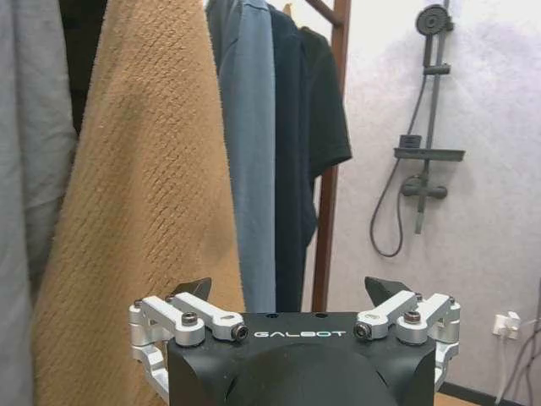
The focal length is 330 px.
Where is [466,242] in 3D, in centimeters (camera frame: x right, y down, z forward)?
(87.6, 15.6, 149.9)

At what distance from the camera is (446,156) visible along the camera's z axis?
4.622 ft

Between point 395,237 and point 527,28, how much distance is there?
1.015 metres

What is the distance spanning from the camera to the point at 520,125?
1.382 metres

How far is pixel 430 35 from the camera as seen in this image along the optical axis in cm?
135.4

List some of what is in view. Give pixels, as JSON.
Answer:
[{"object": "garment", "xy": [327, 109]}]

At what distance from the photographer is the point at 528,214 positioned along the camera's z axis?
54.82 inches

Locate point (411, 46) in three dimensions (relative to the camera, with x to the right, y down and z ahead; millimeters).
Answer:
(645, -750, 1538)

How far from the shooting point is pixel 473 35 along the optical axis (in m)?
1.428

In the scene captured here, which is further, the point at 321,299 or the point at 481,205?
the point at 481,205

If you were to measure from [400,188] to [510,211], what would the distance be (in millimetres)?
456

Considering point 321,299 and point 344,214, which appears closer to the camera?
point 321,299

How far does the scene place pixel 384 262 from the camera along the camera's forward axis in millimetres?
1657

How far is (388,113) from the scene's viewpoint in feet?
5.255

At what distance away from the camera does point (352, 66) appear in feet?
5.357

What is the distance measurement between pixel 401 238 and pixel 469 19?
3.296ft

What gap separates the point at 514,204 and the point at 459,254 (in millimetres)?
306
